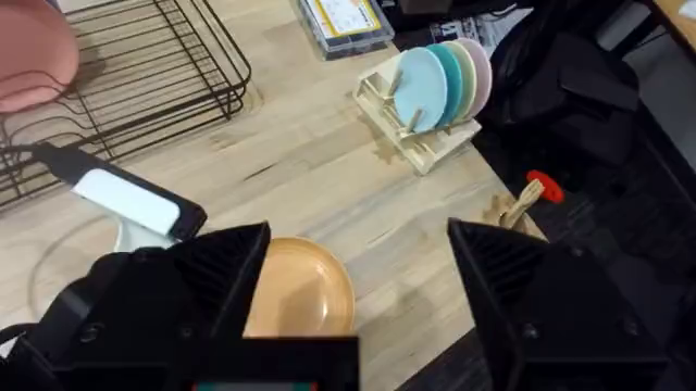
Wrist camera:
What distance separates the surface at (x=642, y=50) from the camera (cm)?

Approx. 190.0 cm

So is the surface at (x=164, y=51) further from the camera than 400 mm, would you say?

Yes

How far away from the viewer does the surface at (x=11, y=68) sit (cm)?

Approx. 52.2 cm

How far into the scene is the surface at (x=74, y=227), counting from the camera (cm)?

Approx. 50.4 cm

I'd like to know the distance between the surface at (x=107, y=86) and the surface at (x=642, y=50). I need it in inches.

Approx. 88.4 in

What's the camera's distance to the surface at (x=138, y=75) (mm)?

Approx. 610 mm

